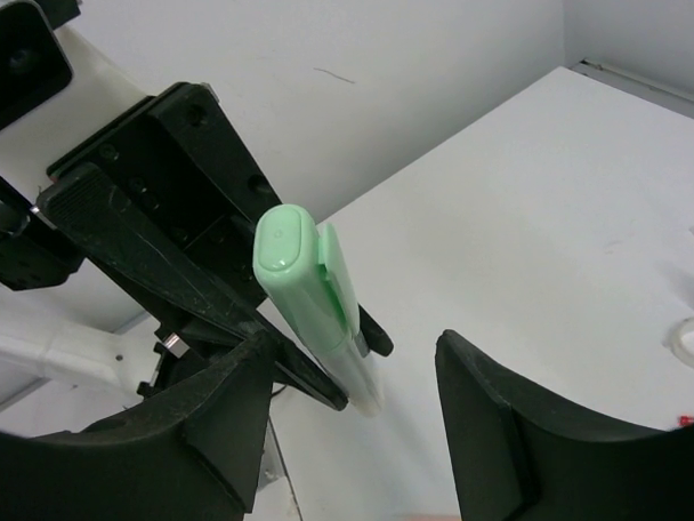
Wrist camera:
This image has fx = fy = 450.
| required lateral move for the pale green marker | left |
